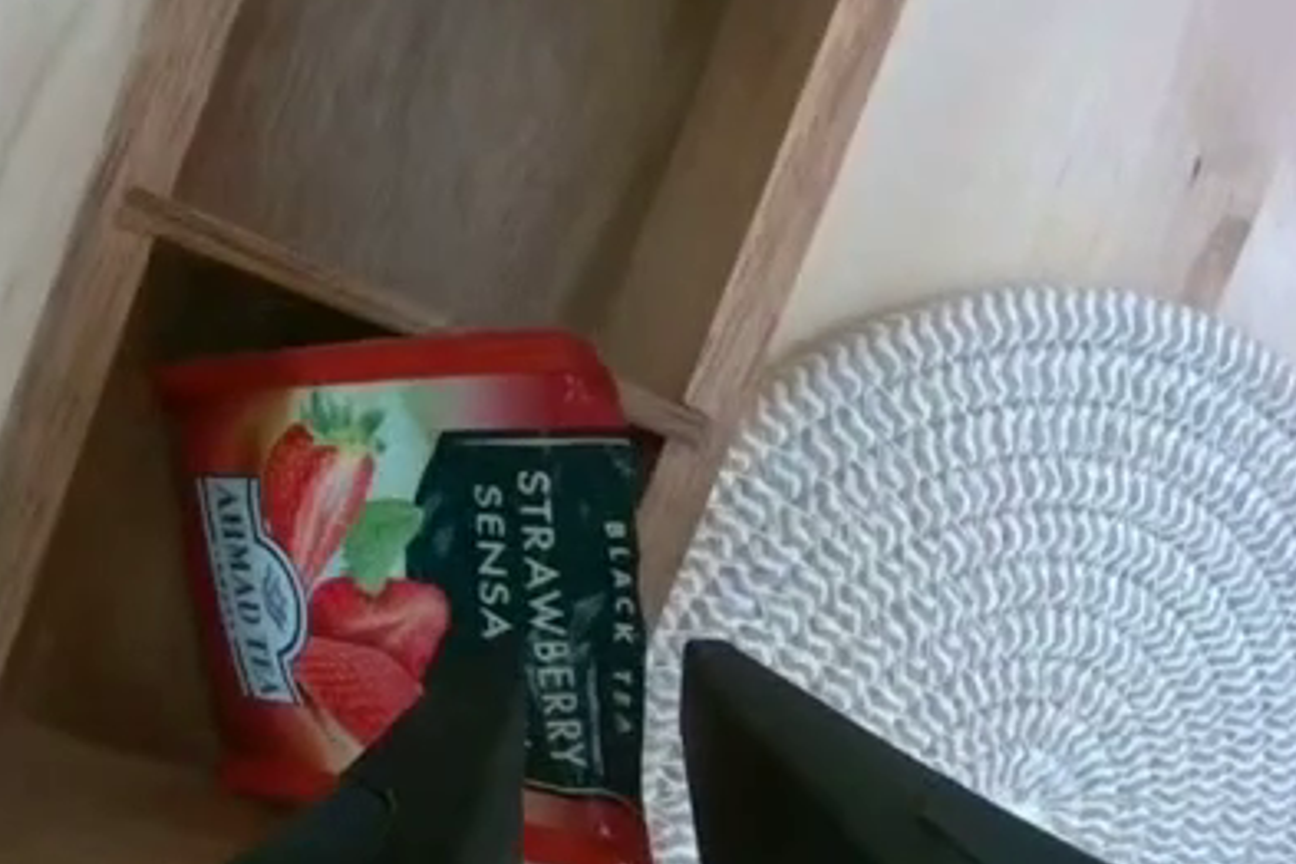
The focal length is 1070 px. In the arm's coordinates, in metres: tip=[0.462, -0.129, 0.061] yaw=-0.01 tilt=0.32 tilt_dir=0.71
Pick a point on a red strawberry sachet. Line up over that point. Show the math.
Red strawberry sachet: pixel (413, 469)
Spot straight below the gripper: (606, 675)
Offset right in the picture ≈ -0.017 m
Offset up in the picture ≈ 0.019 m
Picture right, in the arm's axes = (cos(yaw), sin(yaw)) = (cos(-0.01), sin(-0.01)) = (1.000, -0.010)
Picture up, in the arm's axes = (-sin(yaw), cos(yaw)) = (0.010, 1.000)
Move = offset right × picture right + offset up × picture up = -0.017 × (1.000, -0.010) + 0.019 × (0.010, 1.000) = (-0.017, 0.019) m
Target = tip + move = (0.462, -0.129) + (-0.017, 0.019) = (0.445, -0.110) m
Distance to move = √((-0.017)² + 0.019²) = 0.025 m
Lined up before the move (within 0.02 m)? 0.025 ≥ 0.02, so no
